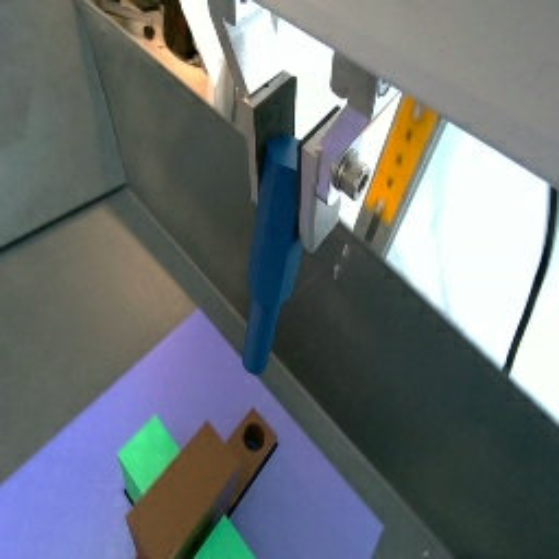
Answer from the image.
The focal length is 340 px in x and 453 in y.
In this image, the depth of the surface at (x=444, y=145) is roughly 33.0 centimeters.
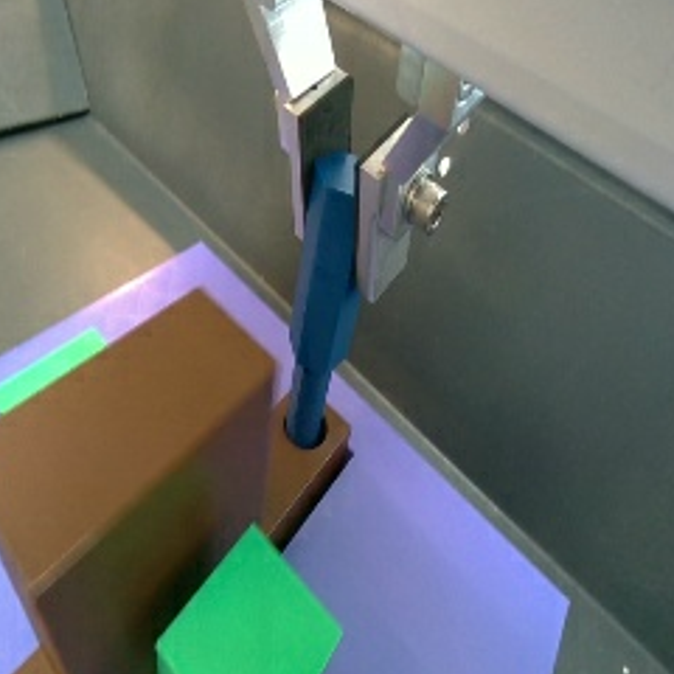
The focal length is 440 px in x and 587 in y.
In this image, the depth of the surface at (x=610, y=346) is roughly 22.9 centimeters.
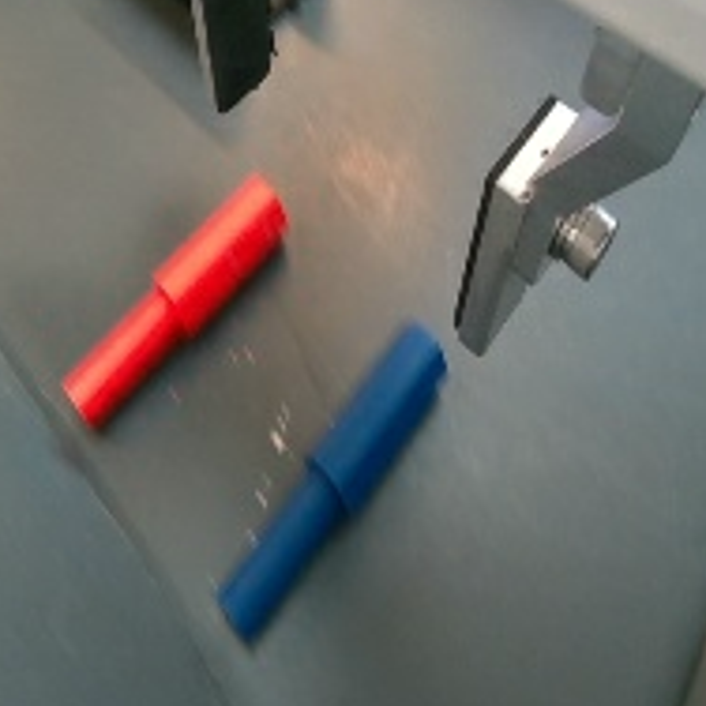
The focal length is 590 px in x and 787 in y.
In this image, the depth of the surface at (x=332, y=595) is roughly 19.9 centimeters.
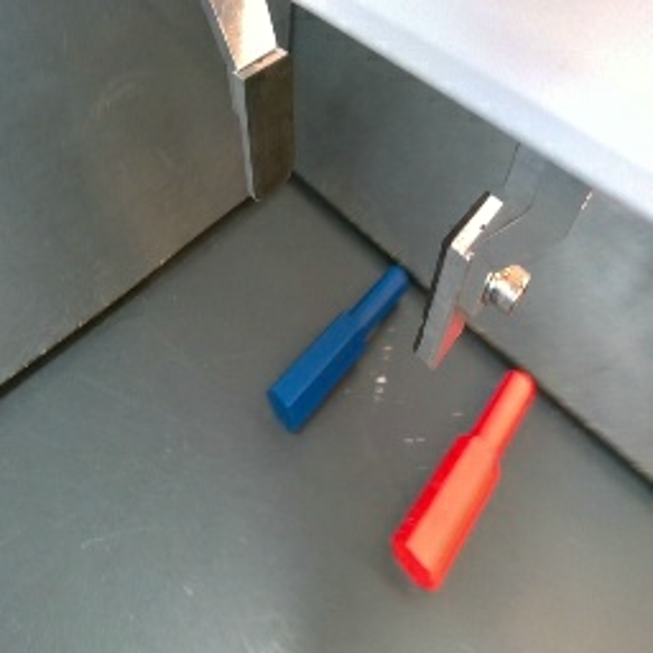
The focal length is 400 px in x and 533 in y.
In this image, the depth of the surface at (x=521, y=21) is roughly 6.5 centimeters.
